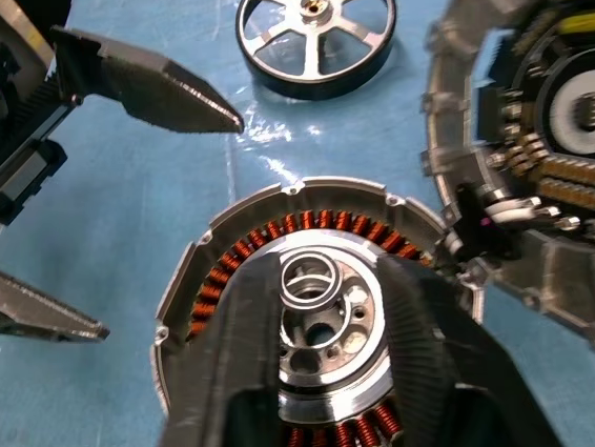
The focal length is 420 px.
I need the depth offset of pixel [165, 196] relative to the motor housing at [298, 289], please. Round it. 3 in
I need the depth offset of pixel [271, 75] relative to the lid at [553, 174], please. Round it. 5 in
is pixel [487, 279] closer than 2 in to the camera no
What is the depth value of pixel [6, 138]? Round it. 5 in
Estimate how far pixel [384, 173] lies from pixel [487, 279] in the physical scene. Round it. 3 in
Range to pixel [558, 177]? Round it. 4 in
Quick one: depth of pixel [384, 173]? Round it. 7 in
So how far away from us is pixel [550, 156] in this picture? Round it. 4 in
